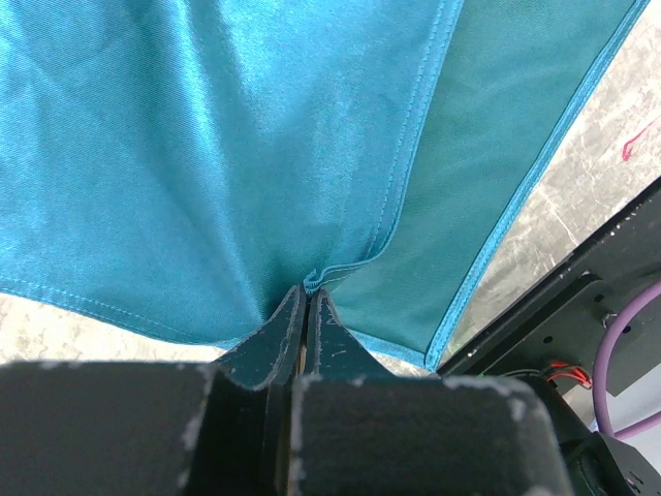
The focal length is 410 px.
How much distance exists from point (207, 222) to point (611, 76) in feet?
0.69

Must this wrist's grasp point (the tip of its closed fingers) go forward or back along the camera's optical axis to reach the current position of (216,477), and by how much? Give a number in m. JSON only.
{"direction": "back", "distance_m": 0.109}

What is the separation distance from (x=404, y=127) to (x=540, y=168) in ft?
0.30

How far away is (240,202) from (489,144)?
13.1cm

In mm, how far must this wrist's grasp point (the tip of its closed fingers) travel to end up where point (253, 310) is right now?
47

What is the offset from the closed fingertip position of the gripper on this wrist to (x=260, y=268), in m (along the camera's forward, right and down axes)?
(0.031, -0.024, -0.010)

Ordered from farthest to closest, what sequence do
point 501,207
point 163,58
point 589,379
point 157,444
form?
point 589,379
point 501,207
point 163,58
point 157,444

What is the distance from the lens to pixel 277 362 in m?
0.08

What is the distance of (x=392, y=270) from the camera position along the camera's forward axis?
0.23 metres

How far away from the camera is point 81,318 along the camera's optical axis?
0.729 ft

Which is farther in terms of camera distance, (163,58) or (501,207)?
(501,207)

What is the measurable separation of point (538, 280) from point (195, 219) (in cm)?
21.2

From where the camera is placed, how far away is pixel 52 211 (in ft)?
0.58

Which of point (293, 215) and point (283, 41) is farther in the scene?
point (293, 215)

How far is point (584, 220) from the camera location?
0.24 meters

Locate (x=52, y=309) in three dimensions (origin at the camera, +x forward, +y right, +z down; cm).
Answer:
(21.7, -15.1, 3.2)

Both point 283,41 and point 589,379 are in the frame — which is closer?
point 283,41

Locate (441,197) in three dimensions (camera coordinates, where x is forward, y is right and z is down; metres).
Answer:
(0.218, 0.061, -0.029)

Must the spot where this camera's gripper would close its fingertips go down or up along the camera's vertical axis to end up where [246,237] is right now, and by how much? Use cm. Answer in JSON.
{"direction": "up", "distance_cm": 2.4}

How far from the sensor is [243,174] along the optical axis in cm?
17.0

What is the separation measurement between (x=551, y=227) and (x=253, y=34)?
19.3 cm

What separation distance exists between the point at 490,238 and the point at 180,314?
0.17 metres

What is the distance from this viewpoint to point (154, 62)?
155 mm

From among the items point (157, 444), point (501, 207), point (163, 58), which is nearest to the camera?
point (157, 444)

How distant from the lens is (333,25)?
6.07 inches

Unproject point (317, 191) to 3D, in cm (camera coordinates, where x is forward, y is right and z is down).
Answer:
(17.6, -0.5, -2.6)

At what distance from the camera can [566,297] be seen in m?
0.26
